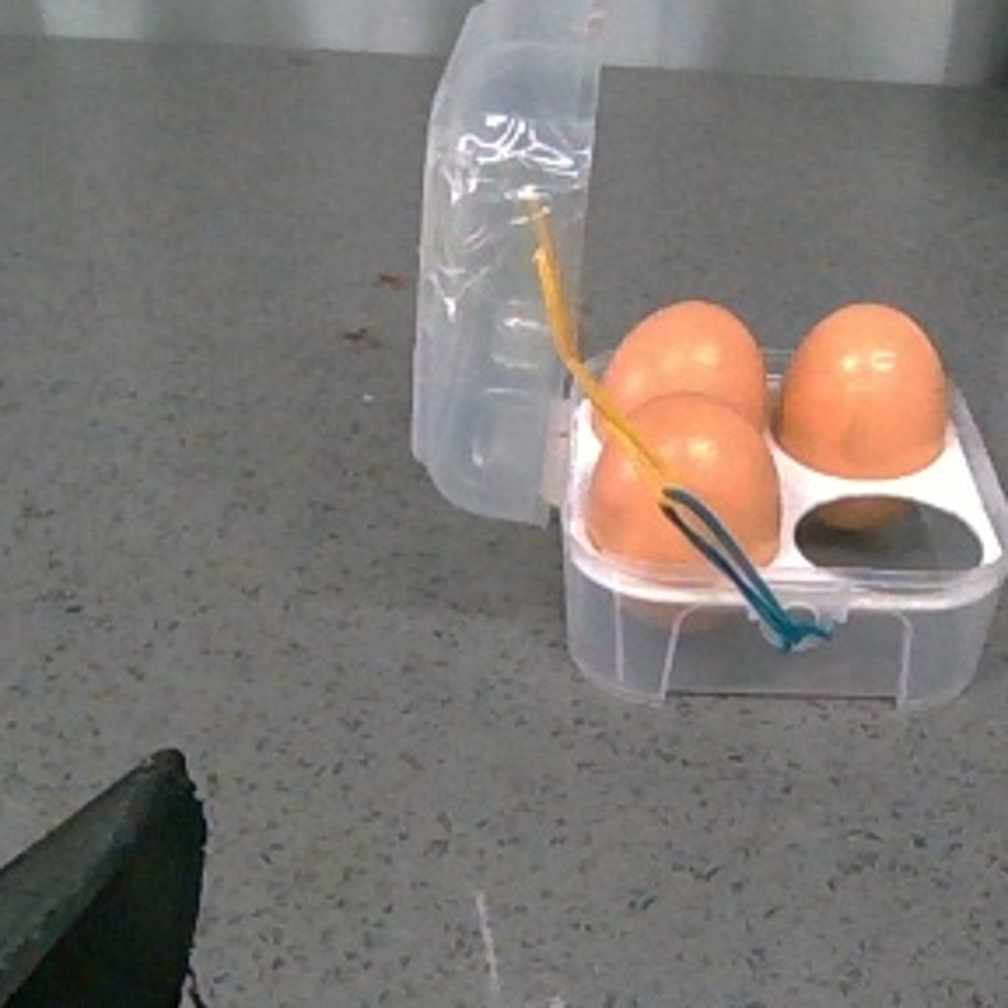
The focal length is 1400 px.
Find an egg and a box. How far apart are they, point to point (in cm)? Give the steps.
Egg: pixel (691, 348), depth ≈ 32.4 cm
Box: pixel (901, 596), depth ≈ 28.9 cm
Difference across the image ≈ 7.0 cm
Depth difference = 32.4 - 28.9 = 3.5 cm
Straight-line distance = sqrt(difference across the image^2 + depth difference^2) = sqrt(7.0^2 + 3.5^2) = 7.8 cm
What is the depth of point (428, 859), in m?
0.265
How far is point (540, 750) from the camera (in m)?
0.291
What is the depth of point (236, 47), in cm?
73.7
